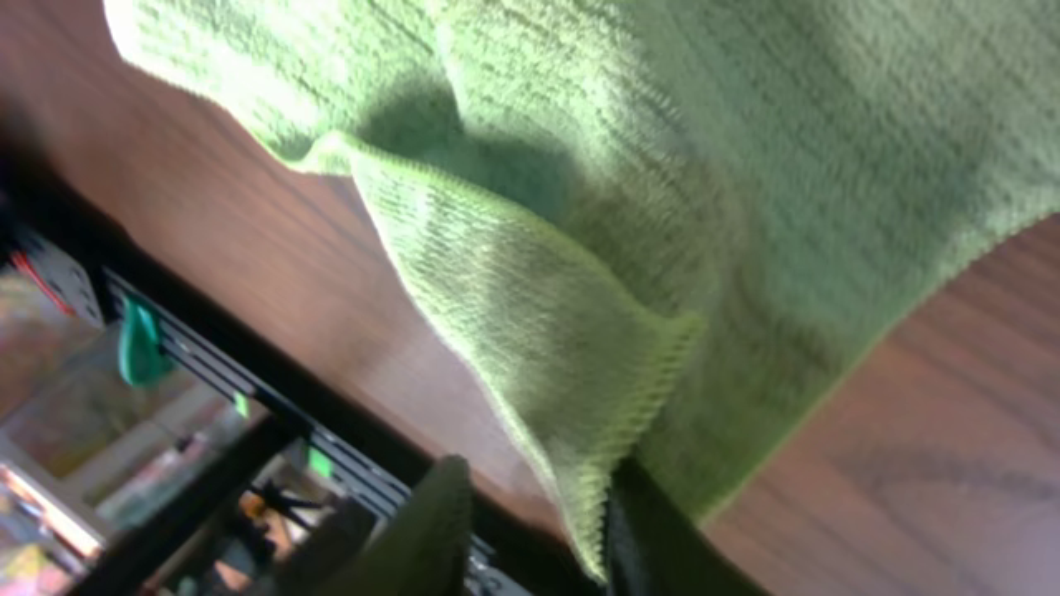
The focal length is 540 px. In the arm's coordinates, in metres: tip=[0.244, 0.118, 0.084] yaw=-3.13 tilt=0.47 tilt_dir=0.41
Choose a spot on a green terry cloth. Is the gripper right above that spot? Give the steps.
Green terry cloth: pixel (683, 182)
Where the gripper would land: (663, 240)
Error right in the picture ≈ 0.007 m
Error up in the picture ≈ 0.030 m
Picture right, in the arm's axes = (cos(yaw), sin(yaw)) = (cos(-3.13), sin(-3.13)) = (-1.000, -0.012)
Picture up, in the arm's axes = (-sin(yaw), cos(yaw)) = (0.012, -1.000)
Move = error right * picture right + error up * picture up = 0.007 * (-1.000, -0.012) + 0.030 * (0.012, -1.000) = (-0.007, -0.030) m
New position = tip + move = (0.244, 0.118) + (-0.007, -0.030) = (0.237, 0.088) m
Distance to move = sqrt((-0.007)^2 + (-0.030)^2) = 0.031 m
Lined up (within 0.02 m)? 0.031 >= 0.02, so no
